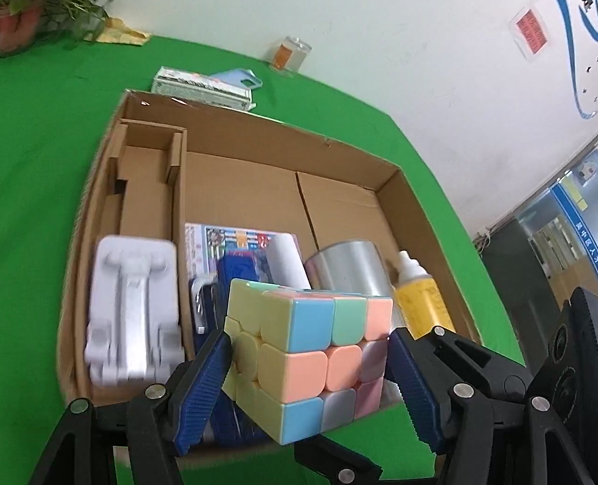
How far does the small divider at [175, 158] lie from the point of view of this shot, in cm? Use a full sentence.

Measured from the camera, the small divider at [175, 158] is 26.0 centimetres away.

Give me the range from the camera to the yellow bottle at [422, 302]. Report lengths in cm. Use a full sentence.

The camera sees the yellow bottle at [422, 302] at a depth of 29.1 centimetres.

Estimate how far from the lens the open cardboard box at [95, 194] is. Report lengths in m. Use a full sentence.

Relative to the camera, the open cardboard box at [95, 194] sits at a depth of 0.190 metres.

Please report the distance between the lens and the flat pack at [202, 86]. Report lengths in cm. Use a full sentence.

In camera coordinates, the flat pack at [202, 86] has a depth of 43.3 centimetres.

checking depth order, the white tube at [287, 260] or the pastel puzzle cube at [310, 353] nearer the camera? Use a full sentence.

For the white tube at [287, 260] versus the pastel puzzle cube at [310, 353], closer to the camera is the pastel puzzle cube.

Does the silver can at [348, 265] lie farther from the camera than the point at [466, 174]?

No.

